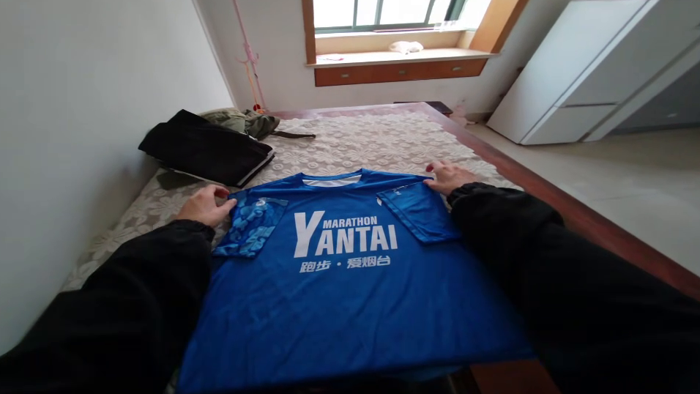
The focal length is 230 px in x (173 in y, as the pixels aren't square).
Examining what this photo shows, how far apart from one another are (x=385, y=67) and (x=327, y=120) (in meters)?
1.508

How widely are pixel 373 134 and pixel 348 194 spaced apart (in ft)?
1.210

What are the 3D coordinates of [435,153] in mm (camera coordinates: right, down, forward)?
(250, -174, 710)

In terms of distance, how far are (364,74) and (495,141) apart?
1.595 metres

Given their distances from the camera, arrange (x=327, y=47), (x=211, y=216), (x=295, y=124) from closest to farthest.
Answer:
(x=211, y=216) → (x=295, y=124) → (x=327, y=47)

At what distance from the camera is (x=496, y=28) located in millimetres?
1682

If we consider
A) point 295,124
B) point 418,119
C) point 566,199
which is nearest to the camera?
point 566,199

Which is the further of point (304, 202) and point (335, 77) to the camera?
point (335, 77)

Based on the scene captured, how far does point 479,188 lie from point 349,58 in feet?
6.334

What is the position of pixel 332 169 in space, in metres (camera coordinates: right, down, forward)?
(-0.050, -0.100, 0.623)

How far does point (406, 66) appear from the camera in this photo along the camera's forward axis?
1845mm

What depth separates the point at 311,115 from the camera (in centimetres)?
88.3

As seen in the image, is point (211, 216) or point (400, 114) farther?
point (400, 114)

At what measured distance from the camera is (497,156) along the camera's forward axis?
74.1 centimetres

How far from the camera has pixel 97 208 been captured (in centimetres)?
43.3

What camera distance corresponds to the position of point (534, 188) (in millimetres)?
625

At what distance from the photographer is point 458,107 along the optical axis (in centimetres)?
233.8

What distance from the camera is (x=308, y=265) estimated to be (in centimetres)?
42.3

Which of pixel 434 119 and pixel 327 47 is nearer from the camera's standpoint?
pixel 434 119

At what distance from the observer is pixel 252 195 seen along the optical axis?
1.737 ft

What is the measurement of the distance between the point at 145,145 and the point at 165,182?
5.39 inches

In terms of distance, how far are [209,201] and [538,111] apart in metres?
2.511

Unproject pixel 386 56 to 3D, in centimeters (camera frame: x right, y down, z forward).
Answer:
(31.1, -157.5, 178.8)
